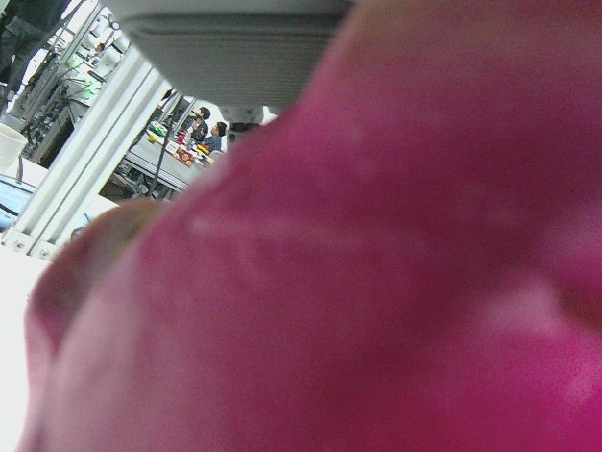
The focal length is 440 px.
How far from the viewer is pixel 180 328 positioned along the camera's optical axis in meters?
0.077

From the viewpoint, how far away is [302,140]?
8.2 centimetres

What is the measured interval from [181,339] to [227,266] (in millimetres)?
15

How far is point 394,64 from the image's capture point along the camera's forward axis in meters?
0.076

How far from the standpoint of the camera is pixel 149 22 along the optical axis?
79 millimetres

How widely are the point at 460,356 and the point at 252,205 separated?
0.142ft

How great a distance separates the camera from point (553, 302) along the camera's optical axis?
0.226 feet

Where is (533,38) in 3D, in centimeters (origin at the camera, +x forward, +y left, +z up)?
(6.7, -3.5, 2.9)

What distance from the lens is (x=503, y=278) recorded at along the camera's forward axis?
68mm

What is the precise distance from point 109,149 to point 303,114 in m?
0.541

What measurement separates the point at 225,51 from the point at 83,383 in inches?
2.76

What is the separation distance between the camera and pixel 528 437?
0.069 meters

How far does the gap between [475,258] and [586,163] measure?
0.068ft

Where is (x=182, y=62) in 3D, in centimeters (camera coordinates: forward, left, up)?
(8.6, 2.3, 3.2)

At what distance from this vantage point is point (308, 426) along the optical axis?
0.069 metres

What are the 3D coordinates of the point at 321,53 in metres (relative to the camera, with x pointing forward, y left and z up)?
(0.081, -0.004, 0.031)

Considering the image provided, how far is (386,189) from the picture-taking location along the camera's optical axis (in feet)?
0.237
